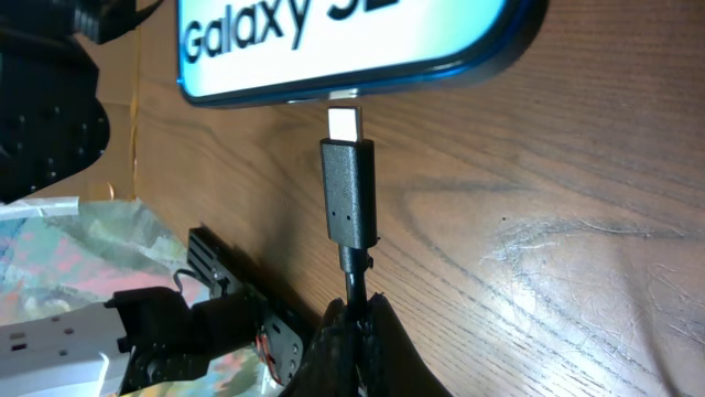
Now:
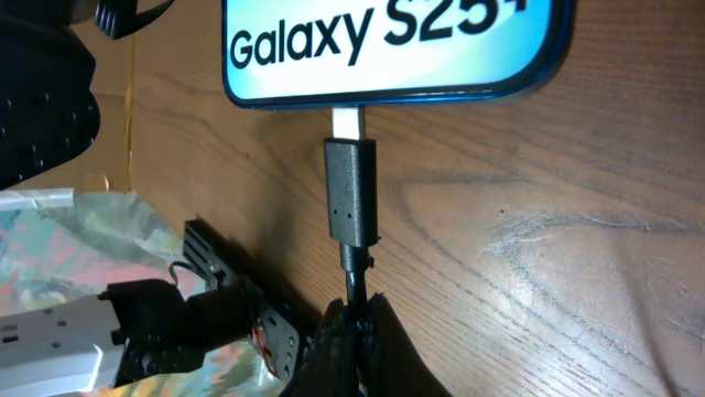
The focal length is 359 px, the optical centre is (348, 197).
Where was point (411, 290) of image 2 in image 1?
[414, 297]
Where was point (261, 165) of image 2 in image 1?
[265, 174]
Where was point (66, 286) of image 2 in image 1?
[71, 293]
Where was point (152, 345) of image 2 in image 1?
[157, 353]
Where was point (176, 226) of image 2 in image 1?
[180, 234]
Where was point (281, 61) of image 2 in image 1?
moved
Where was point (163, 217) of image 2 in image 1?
[167, 225]
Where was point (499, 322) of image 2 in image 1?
[502, 329]
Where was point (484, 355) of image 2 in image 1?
[487, 362]
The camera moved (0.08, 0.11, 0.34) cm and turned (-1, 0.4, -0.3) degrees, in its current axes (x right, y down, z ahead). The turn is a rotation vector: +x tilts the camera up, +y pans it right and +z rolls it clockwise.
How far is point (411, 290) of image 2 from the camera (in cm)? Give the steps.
Match in image 1: (414, 297)
Lens distortion: small
With the camera's turn undone = (414, 297) rotated by (1, -0.4, 0.3) degrees = (411, 290)
Parallax in x = 411 - 411 = 0 px, too small to triangulate
Estimated depth ≈ 28.4 cm
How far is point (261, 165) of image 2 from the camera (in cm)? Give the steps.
Match in image 1: (265, 174)
Lens distortion: small
With the camera's turn undone = (265, 174) rotated by (1, -0.4, 0.3) degrees = (262, 167)
Parallax in y = 167 - 165 = 2 px, too small to triangulate
Estimated depth ≈ 42.2 cm
